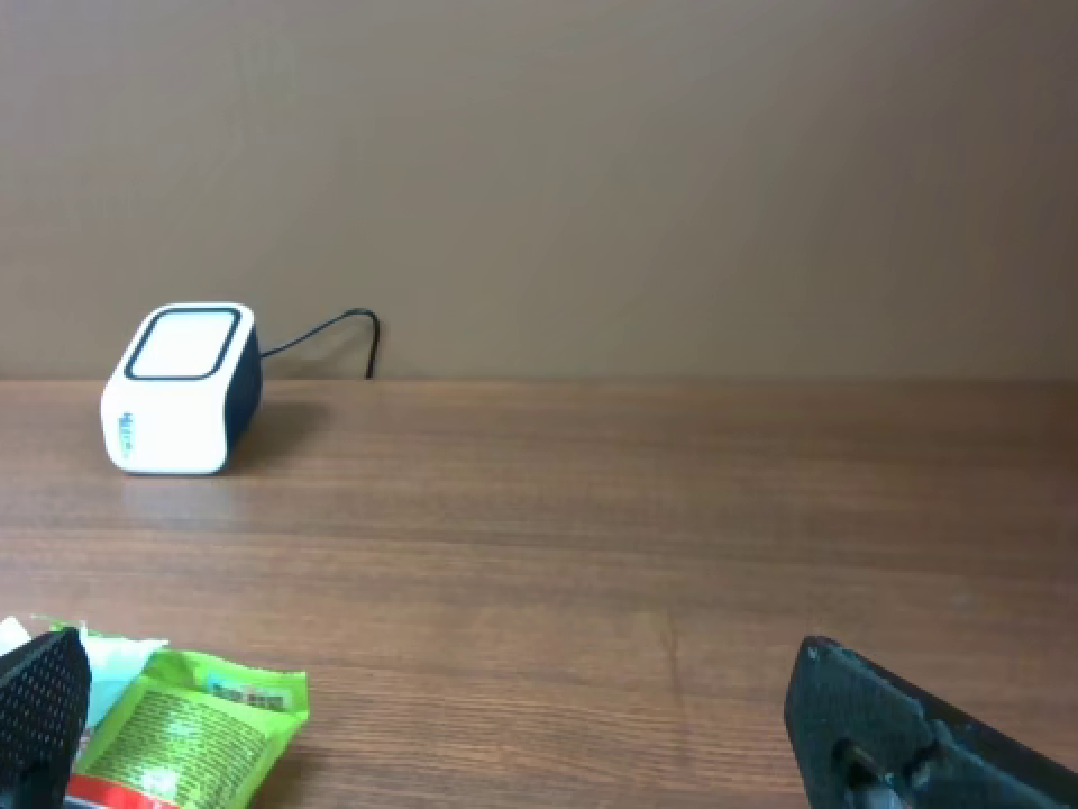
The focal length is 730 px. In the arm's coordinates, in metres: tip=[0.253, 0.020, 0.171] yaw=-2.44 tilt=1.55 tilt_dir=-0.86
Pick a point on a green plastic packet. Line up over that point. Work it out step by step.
Green plastic packet: at (198, 729)
Going straight down, the gripper lands: below the image
Gap right in the image ≈ -0.094 m
Gap up in the image ≈ 0.116 m
Image right, in the arm's axes = (cos(yaw), sin(yaw)) = (cos(-2.44), sin(-2.44)) = (-0.764, -0.645)
Image up, in the arm's axes = (-sin(yaw), cos(yaw)) = (0.645, -0.764)
Move = gap right × image right + gap up × image up = -0.094 × (-0.764, -0.645) + 0.116 × (0.645, -0.764) = (0.147, -0.028) m
New position = tip + move = (0.253, 0.020) + (0.147, -0.028) = (0.400, -0.008) m
Length of the move = √(0.147² + (-0.028)²) = 0.150 m
Lined up to begin with (within 0.02 m)? 0.150 ≥ 0.02, so no
